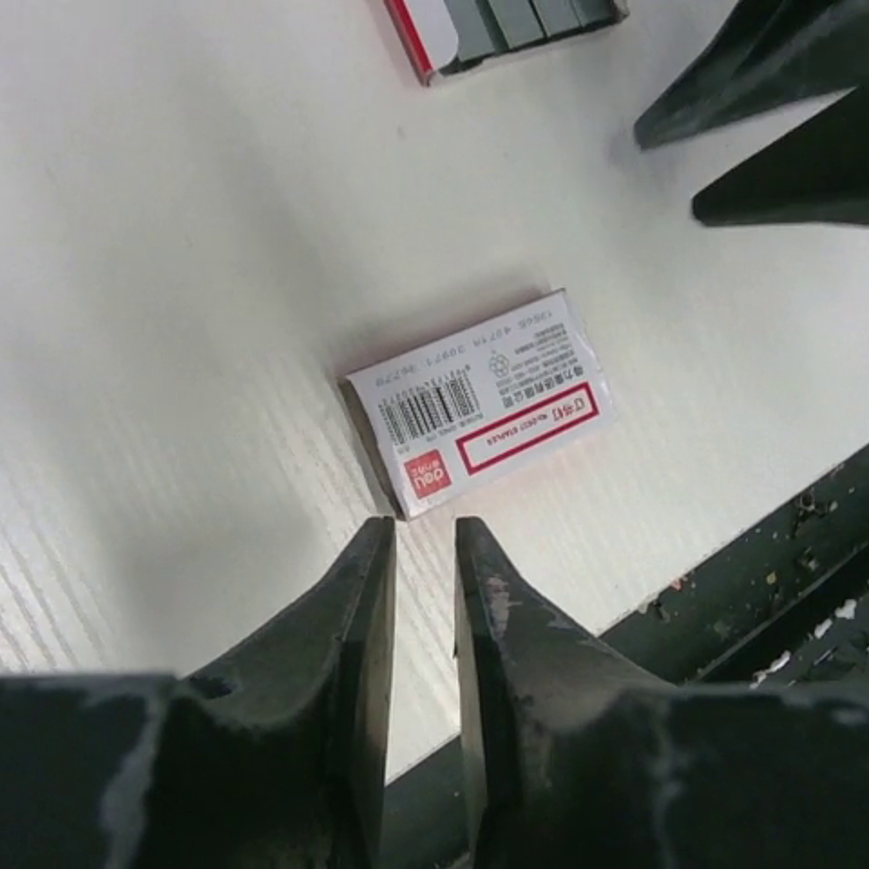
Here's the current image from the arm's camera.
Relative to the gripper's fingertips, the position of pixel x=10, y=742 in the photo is lower.
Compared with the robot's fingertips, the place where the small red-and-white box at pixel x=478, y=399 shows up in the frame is higher.
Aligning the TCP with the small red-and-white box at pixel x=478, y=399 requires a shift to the right.
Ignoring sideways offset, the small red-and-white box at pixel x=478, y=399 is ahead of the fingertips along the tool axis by 0.06 m.
